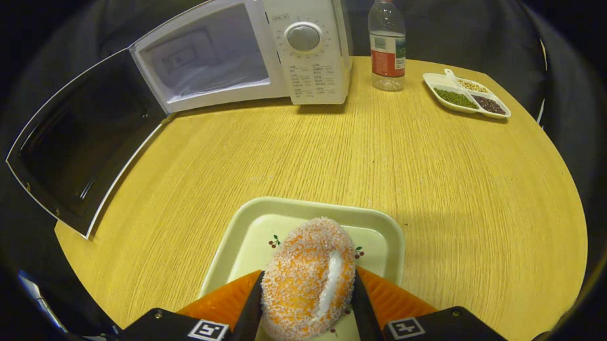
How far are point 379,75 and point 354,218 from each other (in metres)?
0.280

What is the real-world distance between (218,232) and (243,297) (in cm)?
10.8

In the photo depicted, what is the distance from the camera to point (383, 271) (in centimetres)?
14.2

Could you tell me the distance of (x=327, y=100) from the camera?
0.280 m

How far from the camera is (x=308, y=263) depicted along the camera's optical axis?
0.371 feet

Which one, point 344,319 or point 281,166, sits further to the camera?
point 281,166

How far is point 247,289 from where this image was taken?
0.350 feet

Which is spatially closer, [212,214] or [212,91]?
[212,214]

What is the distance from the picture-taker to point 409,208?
172 mm

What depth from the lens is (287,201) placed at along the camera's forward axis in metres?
0.186

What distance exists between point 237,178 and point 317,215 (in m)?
0.113

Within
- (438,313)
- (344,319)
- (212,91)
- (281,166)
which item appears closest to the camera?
(438,313)

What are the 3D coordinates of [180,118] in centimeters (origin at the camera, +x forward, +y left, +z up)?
(39.8, 27.2, 13.7)

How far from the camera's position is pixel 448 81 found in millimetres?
299

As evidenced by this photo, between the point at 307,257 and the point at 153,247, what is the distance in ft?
0.660

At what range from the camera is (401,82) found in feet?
1.007

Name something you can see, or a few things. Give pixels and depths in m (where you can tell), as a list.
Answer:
- sugar-coated orange doughnut (308,279): 0.107 m
- wooden bench (443,194): 0.173 m
- bottle (387,43): 0.247 m
- table (443,168): 0.194 m
- white microwave (252,43): 0.270 m
- microwave door (81,141)

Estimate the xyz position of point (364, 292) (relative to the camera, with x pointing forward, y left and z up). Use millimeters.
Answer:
(99, -35, -79)
